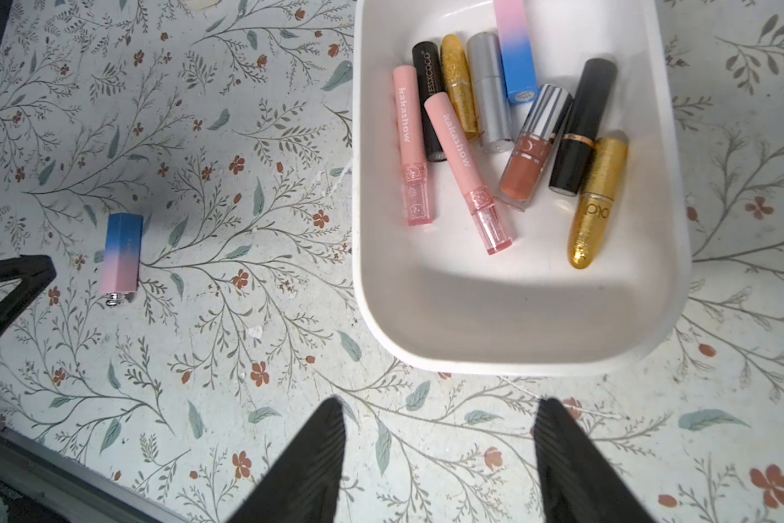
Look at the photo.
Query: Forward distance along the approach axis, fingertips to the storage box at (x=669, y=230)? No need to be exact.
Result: About 9 cm
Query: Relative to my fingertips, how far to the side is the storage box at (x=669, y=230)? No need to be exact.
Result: Right by 10 cm
